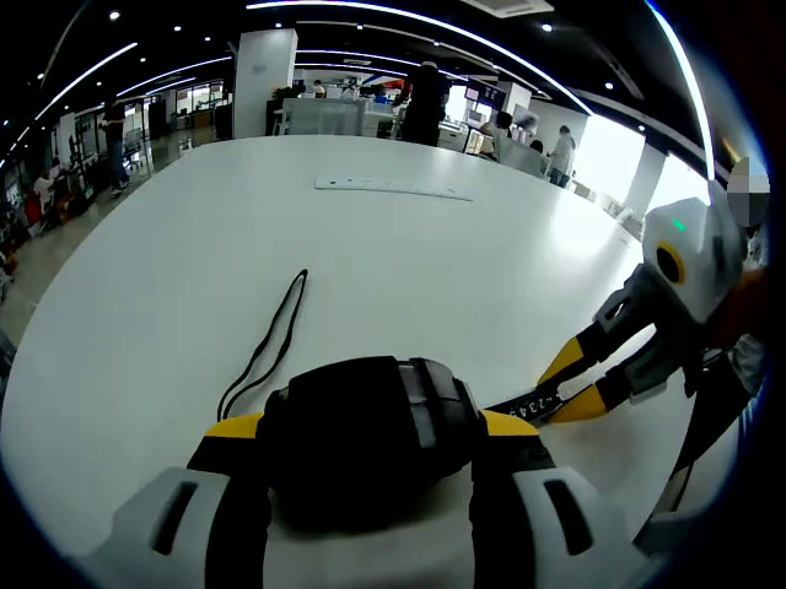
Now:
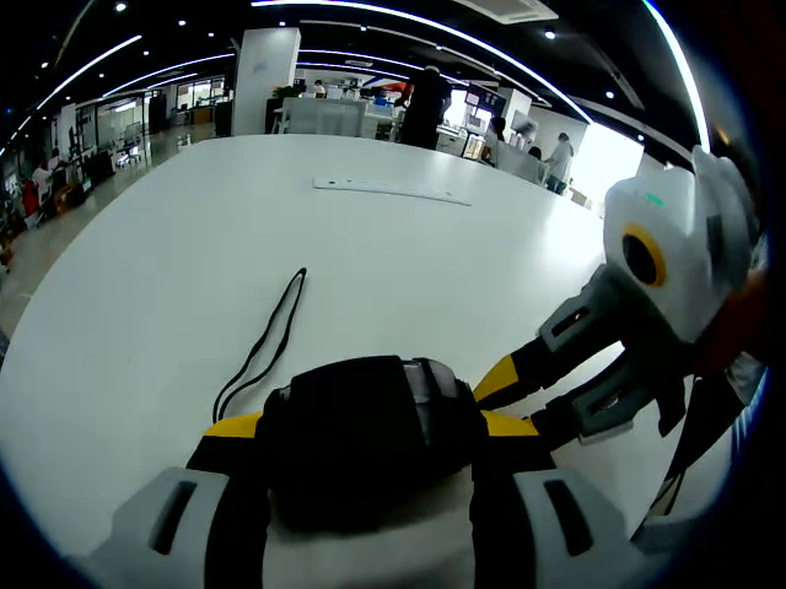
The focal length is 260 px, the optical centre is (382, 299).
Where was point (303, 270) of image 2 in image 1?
[305, 272]
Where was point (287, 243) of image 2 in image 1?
[289, 245]
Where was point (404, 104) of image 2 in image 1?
[404, 102]
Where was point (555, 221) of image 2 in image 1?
[560, 215]
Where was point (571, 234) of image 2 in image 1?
[575, 228]
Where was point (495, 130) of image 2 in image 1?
[498, 125]
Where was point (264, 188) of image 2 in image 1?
[265, 190]
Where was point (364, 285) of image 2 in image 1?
[366, 284]
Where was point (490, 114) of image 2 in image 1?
[491, 109]
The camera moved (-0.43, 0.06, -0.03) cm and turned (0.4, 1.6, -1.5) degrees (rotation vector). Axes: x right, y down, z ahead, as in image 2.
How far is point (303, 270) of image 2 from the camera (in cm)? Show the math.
In image 1: (305, 272)
Lens distortion: small
Corrected for the turn = (305, 272) rotated by (-0.4, -1.6, 1.5) degrees = (298, 271)
Parallax in x = 298 - 303 = -5 px, too small to triangulate
Estimated depth ≈ 21.4 cm
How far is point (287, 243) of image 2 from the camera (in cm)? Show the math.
In image 1: (289, 245)
Lens distortion: small
Corrected for the turn = (289, 245) rotated by (-0.4, -1.6, 1.5) degrees = (282, 244)
Parallax in x = 282 - 287 = -5 px, too small to triangulate
Estimated depth ≈ 25.3 cm
